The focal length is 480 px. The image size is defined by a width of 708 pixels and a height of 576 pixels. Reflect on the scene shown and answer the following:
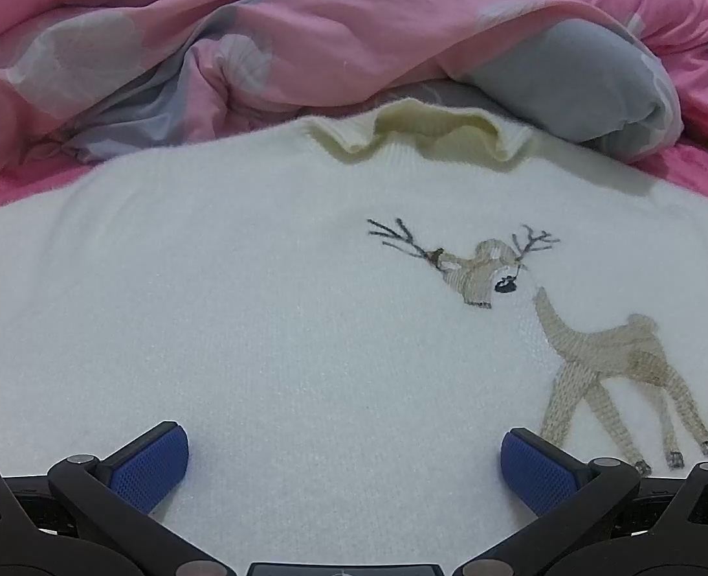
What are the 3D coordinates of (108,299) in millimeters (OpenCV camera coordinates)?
(-107, 3, 193)

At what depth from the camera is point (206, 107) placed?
0.33 m

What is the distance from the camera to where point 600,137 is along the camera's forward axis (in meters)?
0.34

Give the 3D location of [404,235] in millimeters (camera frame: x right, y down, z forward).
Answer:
(26, -27, 248)

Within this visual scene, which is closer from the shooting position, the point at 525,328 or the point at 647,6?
the point at 525,328

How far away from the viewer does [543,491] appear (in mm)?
109

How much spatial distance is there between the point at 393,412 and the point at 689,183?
0.44 meters

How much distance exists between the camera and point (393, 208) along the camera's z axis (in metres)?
0.27

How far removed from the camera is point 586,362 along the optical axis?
0.18 meters

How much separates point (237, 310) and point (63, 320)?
78 mm

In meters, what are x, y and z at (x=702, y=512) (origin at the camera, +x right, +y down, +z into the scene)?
(0.071, 0.044, 0.072)

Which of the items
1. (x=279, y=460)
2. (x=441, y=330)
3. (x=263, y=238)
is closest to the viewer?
(x=279, y=460)

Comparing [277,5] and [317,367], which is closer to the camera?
[317,367]

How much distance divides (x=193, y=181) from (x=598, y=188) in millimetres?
284

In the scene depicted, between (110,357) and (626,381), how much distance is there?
19.9 centimetres

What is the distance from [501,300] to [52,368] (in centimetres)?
18.7

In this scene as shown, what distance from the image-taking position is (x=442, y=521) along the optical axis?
0.12 m

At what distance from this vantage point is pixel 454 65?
333 mm

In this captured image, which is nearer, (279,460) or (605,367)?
(279,460)

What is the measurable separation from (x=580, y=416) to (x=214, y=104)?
0.31 m

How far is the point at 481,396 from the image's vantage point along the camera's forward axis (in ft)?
0.53

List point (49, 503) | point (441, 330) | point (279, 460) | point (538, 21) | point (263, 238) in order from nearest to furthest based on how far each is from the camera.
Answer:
point (49, 503) → point (279, 460) → point (441, 330) → point (263, 238) → point (538, 21)

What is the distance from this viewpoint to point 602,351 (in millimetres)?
182
